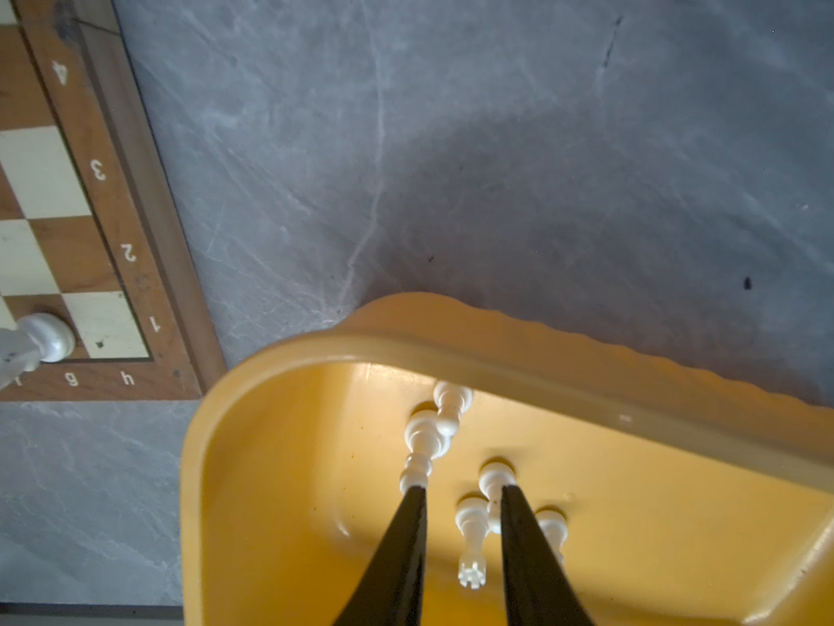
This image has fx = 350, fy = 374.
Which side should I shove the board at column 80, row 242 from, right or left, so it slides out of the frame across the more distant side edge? left
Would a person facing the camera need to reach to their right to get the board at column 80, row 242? yes
